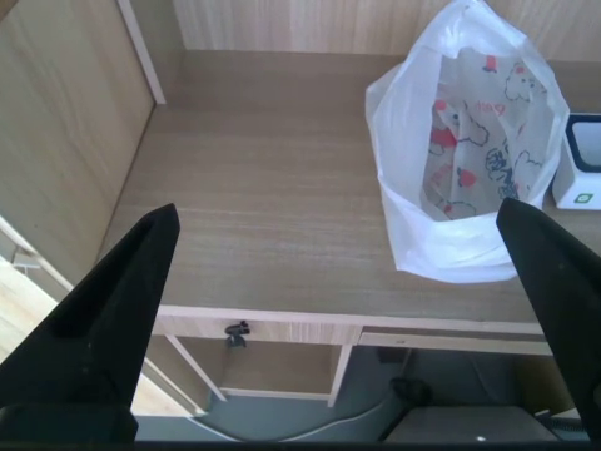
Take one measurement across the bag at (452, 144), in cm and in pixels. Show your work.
Physical span ≈ 19.9 cm
Opposite edges: (375, 159), (565, 124)
Apparent span = √((565 − 375)² + (159 − 124)²) = 193 px
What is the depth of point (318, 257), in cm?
47.3
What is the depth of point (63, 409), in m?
0.067
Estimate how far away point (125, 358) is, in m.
0.092
